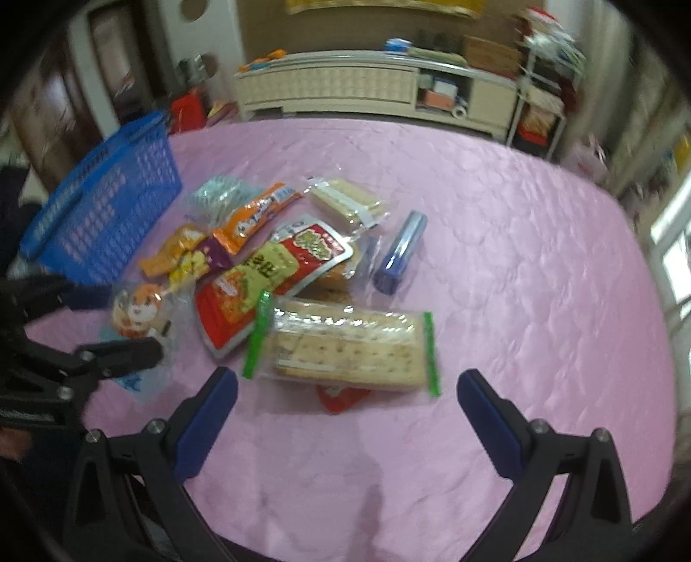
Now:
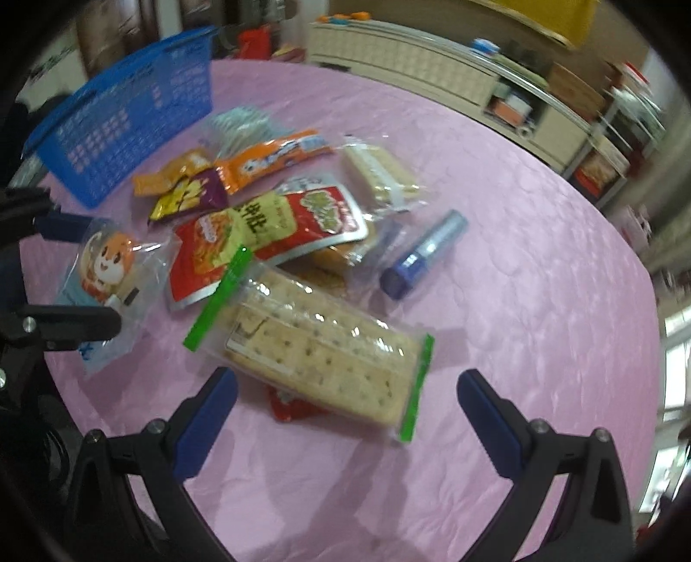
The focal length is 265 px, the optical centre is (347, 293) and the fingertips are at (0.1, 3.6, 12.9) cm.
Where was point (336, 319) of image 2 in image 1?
[352, 320]
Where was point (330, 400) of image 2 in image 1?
[368, 380]
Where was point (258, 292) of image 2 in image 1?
[288, 319]
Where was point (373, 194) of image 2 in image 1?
[347, 220]
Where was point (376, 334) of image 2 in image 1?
[385, 322]
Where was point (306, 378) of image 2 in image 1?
[344, 368]
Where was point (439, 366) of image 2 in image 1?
[441, 331]
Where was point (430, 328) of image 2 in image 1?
[425, 306]
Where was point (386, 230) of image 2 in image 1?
[366, 245]
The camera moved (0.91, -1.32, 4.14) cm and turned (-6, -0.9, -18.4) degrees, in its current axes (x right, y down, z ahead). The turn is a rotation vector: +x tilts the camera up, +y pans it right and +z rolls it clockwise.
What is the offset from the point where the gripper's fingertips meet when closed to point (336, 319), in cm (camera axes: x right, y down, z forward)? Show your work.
Same point in image 1: (352, 320)
Lens distortion: small
With the camera's turn undone = (352, 320) rotated by (6, 0.9, 18.4) degrees = (352, 293)
Shift in y = 293 − 319 = -26 px
Pixels from centre = 293 − 293 = 0 px
Depth = (focal length × move down − pixels from centre × move ahead) / shift = (265 × (-1.32) − 0 × 4.14) / (-26) = (-349.8 − 0) / (-26) = -349.8 / (-26) = 13.5 cm
Right of the camera = (x − centre x) × depth / focal length = (336 − 347) × 13.5 / 265 = -0.6 cm
Down from the camera = (y − centre y) × depth / focal length = (319 − 293) × 13.5 / 265 = 1.3 cm
From the fingertips = (right, down, depth) − fingertips = (-0.6, 1.3, 13.5) − (0.1, 3.6, 12.9) = (-0.7, -2.3, 0.6) cm
Is that point where the fingertips would close? no
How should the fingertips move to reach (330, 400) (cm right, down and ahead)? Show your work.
Same point in image 1: (368, 380)
Lens distortion: small
With the camera's turn undone = (368, 380) rotated by (6, 0.9, 18.4) degrees = (348, 353)
Shift in y = 353 − 400 = -47 px
Pixels from centre = 353 − 293 = 60 px
Depth = (focal length × move down − pixels from centre × move ahead) / shift = (265 × (-1.32) − 60 × 4.14) / (-47) = (-349.8 − 248.4) / (-47) = -598.2 / (-47) = 12.7 cm
Right of the camera ≈ -0.8 cm
Down from the camera ≈ 5.5 cm
From the fingertips = (right, down, depth) − fingertips = (-0.8, 5.5, 12.7) − (0.1, 3.6, 12.9) = (-0.9, 1.9, -0.2) cm
Is that point where the fingertips would close? maybe
